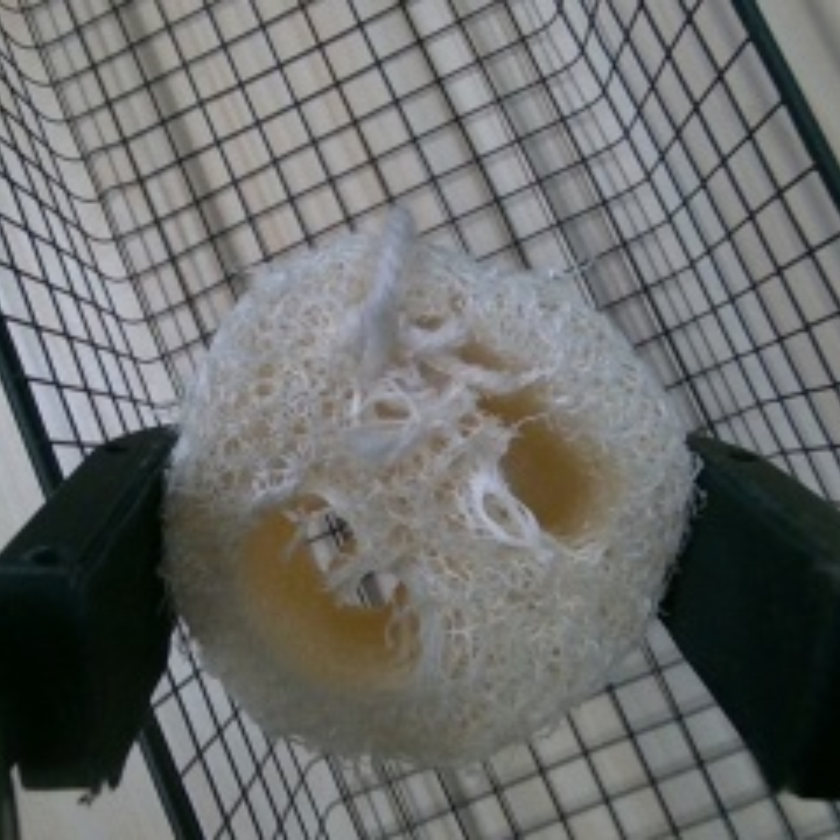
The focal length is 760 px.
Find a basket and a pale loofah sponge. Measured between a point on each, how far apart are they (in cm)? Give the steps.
Basket: pixel (159, 141), depth ≈ 22.2 cm
Pale loofah sponge: pixel (432, 474), depth ≈ 7.1 cm
Difference in the image plane ≈ 10.6 cm
Depth difference = 22.2 - 7.1 = 15.1 cm
Total distance = √(difference in the image plane² + depth difference²) = √(10.6² + 15.1²) = 18.4 cm
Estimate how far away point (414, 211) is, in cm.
21.1
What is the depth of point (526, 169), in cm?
20.8
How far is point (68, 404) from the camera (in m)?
0.22
